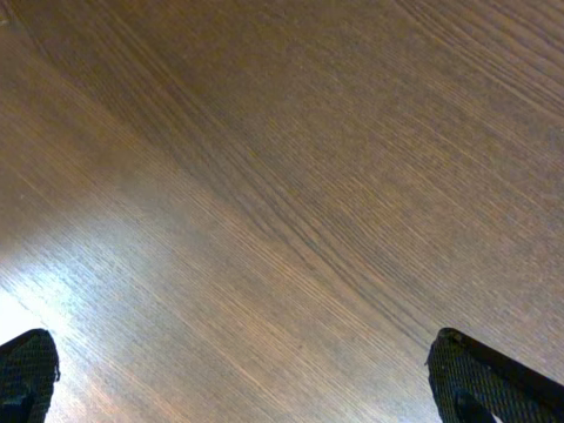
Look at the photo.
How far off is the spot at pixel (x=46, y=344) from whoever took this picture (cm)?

8.7 centimeters

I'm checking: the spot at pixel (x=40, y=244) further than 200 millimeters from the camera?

yes

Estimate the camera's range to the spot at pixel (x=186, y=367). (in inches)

12.1 inches

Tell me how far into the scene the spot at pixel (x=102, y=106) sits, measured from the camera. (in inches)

11.4 inches

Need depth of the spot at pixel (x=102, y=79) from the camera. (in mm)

287 millimeters

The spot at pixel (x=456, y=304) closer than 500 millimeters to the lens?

yes

